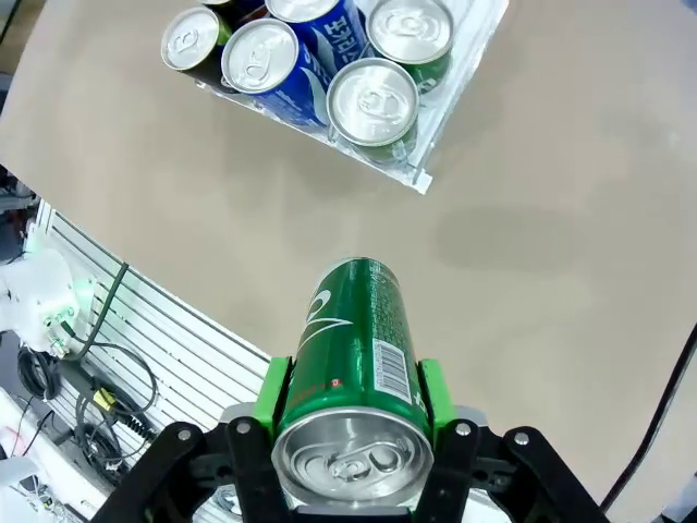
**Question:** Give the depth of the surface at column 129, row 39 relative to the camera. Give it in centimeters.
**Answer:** about 37.5 centimeters

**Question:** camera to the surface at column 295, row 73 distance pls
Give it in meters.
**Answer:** about 0.216 meters

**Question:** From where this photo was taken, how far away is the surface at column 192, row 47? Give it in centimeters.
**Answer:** about 23.5 centimeters

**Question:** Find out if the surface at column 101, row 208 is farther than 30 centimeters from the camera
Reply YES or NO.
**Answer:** YES

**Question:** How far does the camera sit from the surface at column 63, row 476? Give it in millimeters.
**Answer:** about 665 millimeters

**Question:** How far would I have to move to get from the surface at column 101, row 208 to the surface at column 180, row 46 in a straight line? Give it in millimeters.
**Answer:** about 272 millimeters

